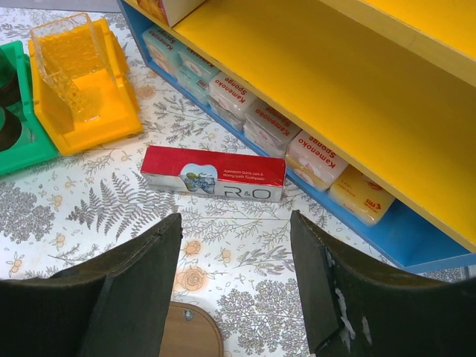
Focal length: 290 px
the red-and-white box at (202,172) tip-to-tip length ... 18.2 cm
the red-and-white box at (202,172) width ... 5.9 cm
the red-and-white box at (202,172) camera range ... 37.2 cm
